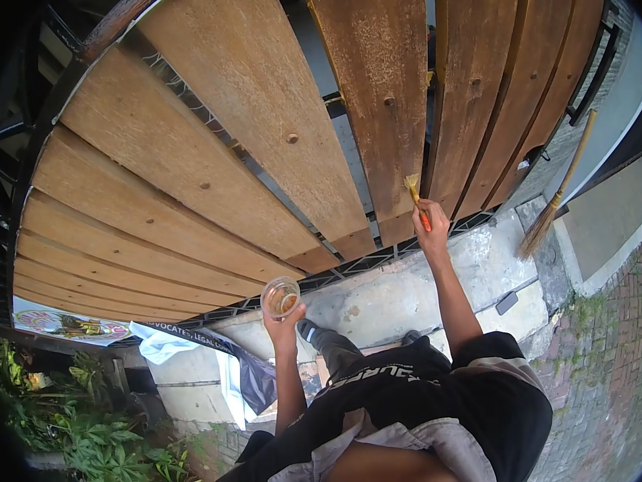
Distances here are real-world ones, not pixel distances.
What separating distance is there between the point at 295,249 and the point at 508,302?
133.3 centimetres

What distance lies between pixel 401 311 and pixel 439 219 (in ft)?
3.21

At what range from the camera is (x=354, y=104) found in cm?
32.4

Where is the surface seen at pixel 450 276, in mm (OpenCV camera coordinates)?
(268, 73, 460)

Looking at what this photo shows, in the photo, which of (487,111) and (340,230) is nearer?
(487,111)

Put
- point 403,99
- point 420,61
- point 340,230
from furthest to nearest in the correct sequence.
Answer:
point 340,230 → point 403,99 → point 420,61

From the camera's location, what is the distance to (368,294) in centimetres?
140.2

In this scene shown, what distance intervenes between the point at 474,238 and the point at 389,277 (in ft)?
1.90

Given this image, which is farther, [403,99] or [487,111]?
[487,111]

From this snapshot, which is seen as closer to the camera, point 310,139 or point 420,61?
point 420,61

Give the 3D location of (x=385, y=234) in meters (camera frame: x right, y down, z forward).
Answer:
(0.238, -0.024, 0.889)

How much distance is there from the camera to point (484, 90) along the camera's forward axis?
314 mm

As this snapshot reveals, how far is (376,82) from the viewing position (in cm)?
29.1

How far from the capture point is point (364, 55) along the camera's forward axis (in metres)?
0.25

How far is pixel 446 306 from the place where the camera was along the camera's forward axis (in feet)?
1.43

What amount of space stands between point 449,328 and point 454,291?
7.6cm

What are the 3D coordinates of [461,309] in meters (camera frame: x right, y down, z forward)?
(0.269, 0.133, 0.406)

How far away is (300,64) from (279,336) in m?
0.46

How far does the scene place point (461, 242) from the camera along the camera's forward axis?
130.0 centimetres

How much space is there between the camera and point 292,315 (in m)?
0.48

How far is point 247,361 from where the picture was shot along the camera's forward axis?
4.855 feet

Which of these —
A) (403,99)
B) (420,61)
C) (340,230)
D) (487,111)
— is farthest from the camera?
(340,230)

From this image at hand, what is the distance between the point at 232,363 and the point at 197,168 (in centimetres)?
156.4
